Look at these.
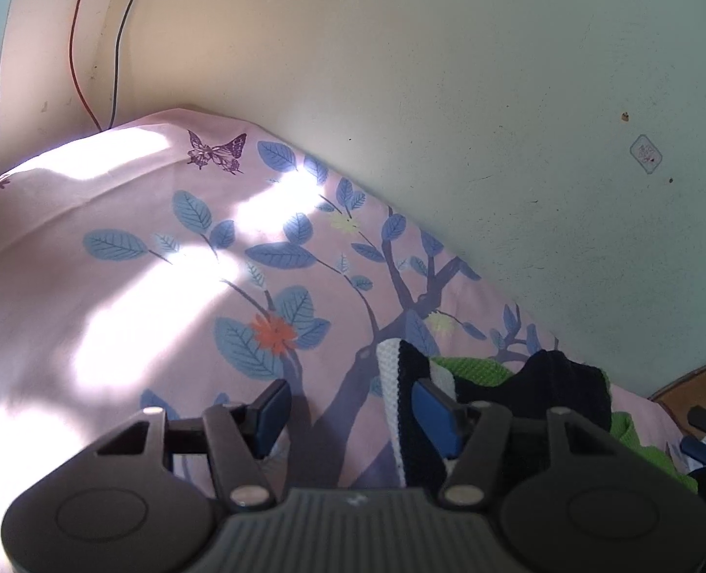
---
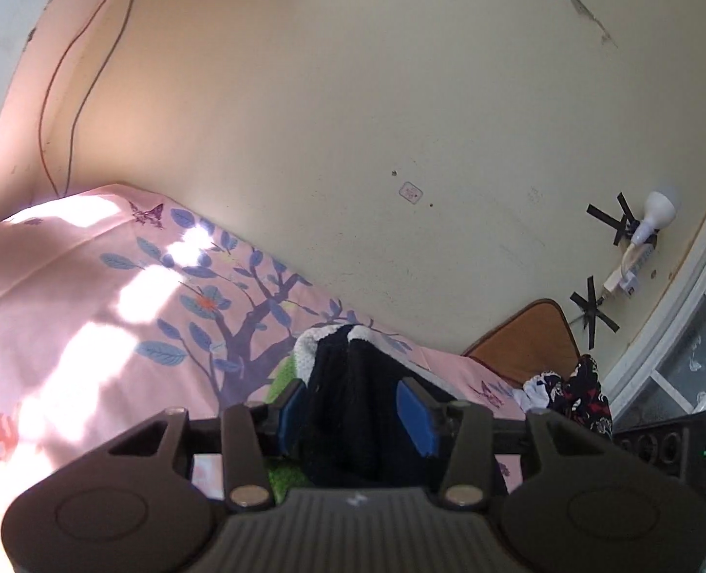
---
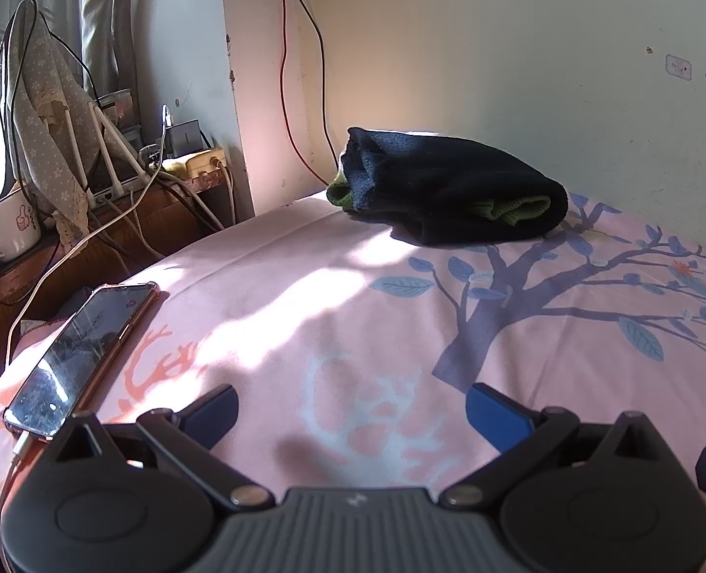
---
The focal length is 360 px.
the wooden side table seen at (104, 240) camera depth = 42 centimeters
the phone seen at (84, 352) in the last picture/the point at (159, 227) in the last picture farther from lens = The point at (159, 227) in the last picture
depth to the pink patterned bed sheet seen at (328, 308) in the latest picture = 24 centimeters
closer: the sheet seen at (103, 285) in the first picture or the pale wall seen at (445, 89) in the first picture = The sheet
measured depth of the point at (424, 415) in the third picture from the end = 12 centimeters
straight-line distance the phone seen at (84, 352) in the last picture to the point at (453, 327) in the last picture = 25 centimeters
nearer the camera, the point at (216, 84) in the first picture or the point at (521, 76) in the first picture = The point at (521, 76) in the first picture
